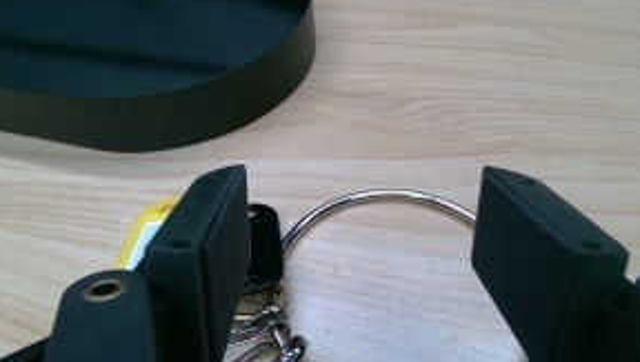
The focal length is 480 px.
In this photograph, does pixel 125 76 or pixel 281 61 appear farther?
pixel 125 76

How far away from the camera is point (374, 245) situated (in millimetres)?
169

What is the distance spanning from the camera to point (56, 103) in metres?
0.20

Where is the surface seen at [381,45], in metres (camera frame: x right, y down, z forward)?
(0.032, -0.071, 0.255)

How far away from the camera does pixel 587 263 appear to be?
0.228 feet

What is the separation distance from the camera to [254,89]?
0.682 ft

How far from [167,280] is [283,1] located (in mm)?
240

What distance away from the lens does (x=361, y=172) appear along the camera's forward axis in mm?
193

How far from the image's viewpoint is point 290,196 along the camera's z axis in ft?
0.61

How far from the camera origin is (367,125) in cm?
21.2

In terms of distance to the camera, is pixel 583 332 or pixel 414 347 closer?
pixel 583 332

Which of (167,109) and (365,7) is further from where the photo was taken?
(365,7)

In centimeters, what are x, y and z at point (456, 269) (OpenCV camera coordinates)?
(4.5, 3.0, 16.0)

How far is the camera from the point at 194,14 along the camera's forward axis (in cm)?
28.4

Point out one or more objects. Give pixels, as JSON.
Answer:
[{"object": "key ring", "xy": [387, 212]}]

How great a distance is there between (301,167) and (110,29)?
0.534 ft

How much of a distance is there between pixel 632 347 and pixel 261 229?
11.9 centimetres

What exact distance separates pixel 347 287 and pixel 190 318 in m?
0.09
